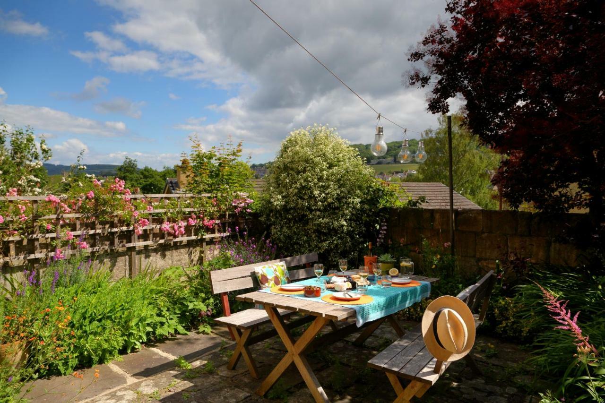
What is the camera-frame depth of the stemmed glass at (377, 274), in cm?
392.0
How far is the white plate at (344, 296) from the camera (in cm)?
323.0
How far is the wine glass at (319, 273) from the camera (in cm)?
381.4
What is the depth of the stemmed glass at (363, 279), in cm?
353.1
